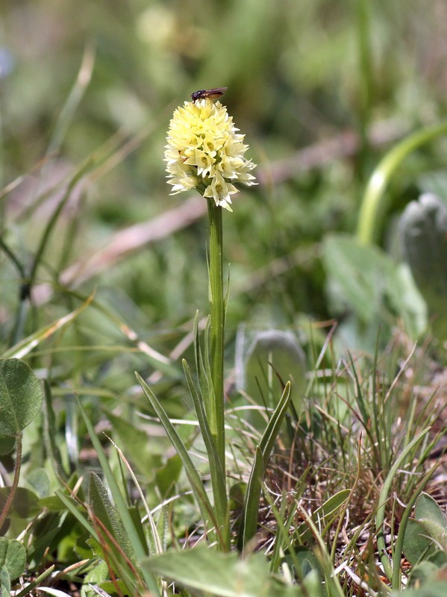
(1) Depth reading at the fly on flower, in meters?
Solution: 0.190 metres
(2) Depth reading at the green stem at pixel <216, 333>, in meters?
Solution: 0.197 metres
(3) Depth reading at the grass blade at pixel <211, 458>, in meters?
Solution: 0.194 metres
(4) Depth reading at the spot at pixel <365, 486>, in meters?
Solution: 0.221 metres
